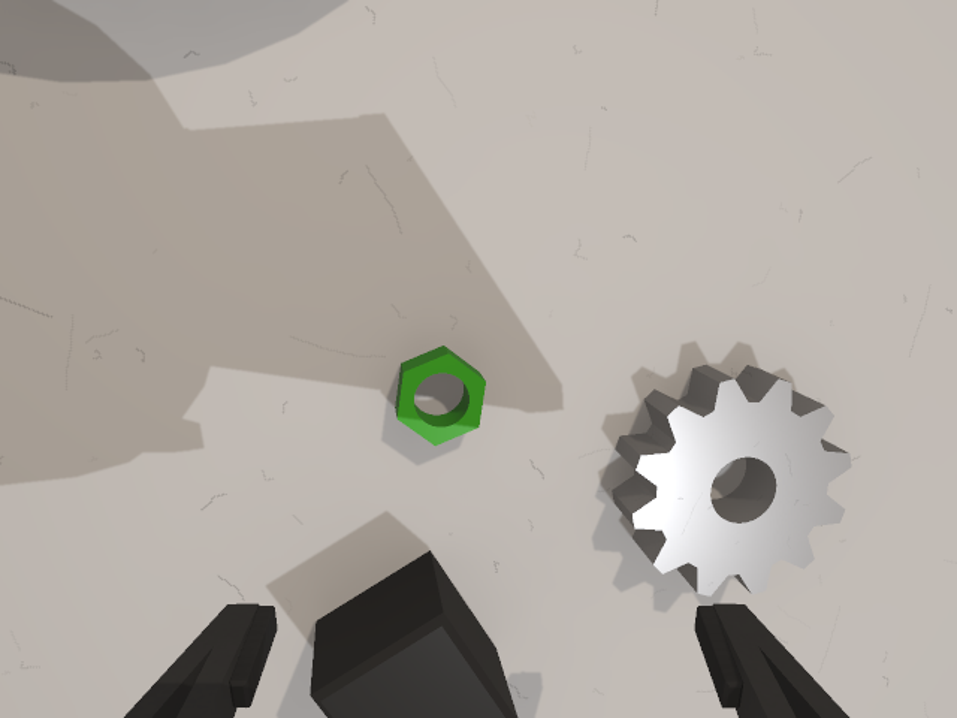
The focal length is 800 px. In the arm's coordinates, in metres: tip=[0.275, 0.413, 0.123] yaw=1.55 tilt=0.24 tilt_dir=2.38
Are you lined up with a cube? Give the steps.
Cube: at (408, 652)
Spot straight below the gripper: (448, 496)
Offset right in the picture ≈ -0.011 m
Offset up in the picture ≈ -0.018 m
Picture right, in the arm's axes = (cos(yaw), sin(yaw)) = (cos(1.55), sin(1.55)) = (0.021, 1.000)
Picture up, in the arm's axes = (-sin(yaw), cos(yaw)) = (-1.000, 0.021)
Move = offset right × picture right + offset up × picture up = -0.011 × (0.021, 1.000) + (-0.018) × (-1.000, 0.021) = (0.018, -0.011) m
Goal = tip + move = (0.275, 0.413) + (0.018, -0.011) = (0.293, 0.402) m
Length of the move = √(0.018² + (-0.011)²) = 0.021 m
Lined up (within 0.02 m)? 0.021 ≥ 0.02, so no
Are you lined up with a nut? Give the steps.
Nut: at (447, 421)
Spot straight below the gripper: (448, 496)
Offset right in the picture ≈ 0.000 m
Offset up in the picture ≈ 0.018 m
Picture right, in the arm's axes = (cos(yaw), sin(yaw)) = (cos(1.55), sin(1.55)) = (0.021, 1.000)
Picture up, in the arm's axes = (-sin(yaw), cos(yaw)) = (-1.000, 0.021)
Move = offset right × picture right + offset up × picture up = 0.000 × (0.021, 1.000) + 0.018 × (-1.000, 0.021) = (-0.018, 0.000) m
Goal = tip + move = (0.275, 0.413) + (-0.018, 0.000) = (0.257, 0.413) m
Length of the move = √((-0.018)² + 0.000²) = 0.018 m
Lined up (within 0.02 m)? 0.018 < 0.02, so yes
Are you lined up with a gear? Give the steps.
Gear: at (760, 498)
Spot straight below the gripper: (448, 496)
Offset right in the picture ≈ 0.065 m
Offset up in the picture ≈ -0.002 m
Picture right, in the arm's axes = (cos(yaw), sin(yaw)) = (cos(1.55), sin(1.55)) = (0.021, 1.000)
Picture up, in the arm's axes = (-sin(yaw), cos(yaw)) = (-1.000, 0.021)
Move = offset right × picture right + offset up × picture up = 0.065 × (0.021, 1.000) + (-0.002) × (-1.000, 0.021) = (0.003, 0.065) m
Goal = tip + move = (0.275, 0.413) + (0.003, 0.065) = (0.278, 0.478) m
Length of the move = √(0.003² + 0.065²) = 0.065 m
Lined up (within 0.02 m)? 0.065 ≥ 0.02, so no
